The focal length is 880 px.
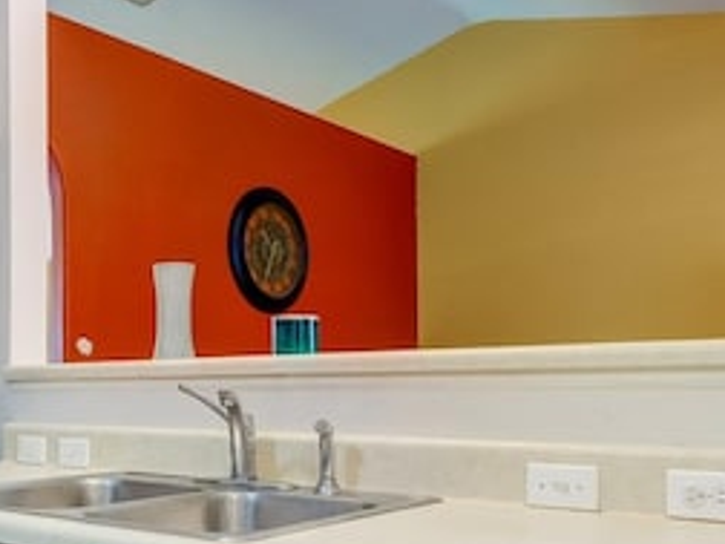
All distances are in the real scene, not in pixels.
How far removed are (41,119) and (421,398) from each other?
1.48 meters

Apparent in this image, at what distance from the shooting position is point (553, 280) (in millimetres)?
6050

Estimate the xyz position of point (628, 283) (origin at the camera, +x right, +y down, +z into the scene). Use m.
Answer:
(1.65, 0.10, 5.78)

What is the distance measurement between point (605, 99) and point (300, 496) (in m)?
4.94

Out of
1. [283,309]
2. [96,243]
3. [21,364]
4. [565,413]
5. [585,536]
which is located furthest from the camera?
[283,309]

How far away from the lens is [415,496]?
1559 mm

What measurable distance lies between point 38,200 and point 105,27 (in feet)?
8.76

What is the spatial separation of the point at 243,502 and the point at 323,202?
4.24m

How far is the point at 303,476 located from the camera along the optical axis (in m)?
1.75

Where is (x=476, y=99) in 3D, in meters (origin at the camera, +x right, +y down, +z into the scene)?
(0.77, -1.18, 6.50)

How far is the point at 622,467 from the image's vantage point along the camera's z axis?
55.6 inches

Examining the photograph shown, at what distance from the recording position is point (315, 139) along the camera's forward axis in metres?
5.86

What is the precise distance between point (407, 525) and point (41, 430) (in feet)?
4.21

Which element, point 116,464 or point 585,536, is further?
point 116,464

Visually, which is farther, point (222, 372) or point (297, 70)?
point (297, 70)

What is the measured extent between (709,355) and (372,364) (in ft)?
1.96

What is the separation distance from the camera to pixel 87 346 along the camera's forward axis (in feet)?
13.0

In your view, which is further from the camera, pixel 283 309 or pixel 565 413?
pixel 283 309

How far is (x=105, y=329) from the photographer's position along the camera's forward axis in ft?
13.3

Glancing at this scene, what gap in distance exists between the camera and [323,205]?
585 cm

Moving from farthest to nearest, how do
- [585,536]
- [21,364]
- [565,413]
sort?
1. [21,364]
2. [565,413]
3. [585,536]

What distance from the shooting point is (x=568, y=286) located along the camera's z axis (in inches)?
236

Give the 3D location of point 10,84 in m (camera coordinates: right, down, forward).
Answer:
(-0.98, -0.51, 2.41)
